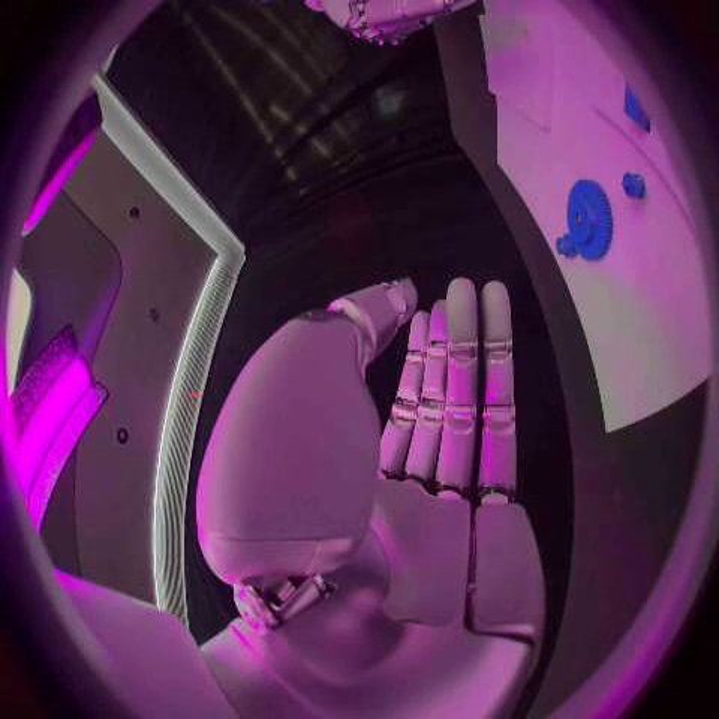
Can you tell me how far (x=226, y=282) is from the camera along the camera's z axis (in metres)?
1.435

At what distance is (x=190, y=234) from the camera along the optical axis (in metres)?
1.159

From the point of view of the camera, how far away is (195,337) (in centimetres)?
122.1

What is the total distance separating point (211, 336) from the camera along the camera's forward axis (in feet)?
4.294

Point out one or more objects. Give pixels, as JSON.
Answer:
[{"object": "gear", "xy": [587, 220]}]

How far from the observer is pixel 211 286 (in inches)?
52.83

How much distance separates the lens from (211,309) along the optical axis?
133.0 centimetres

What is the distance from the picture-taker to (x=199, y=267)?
126.8 centimetres
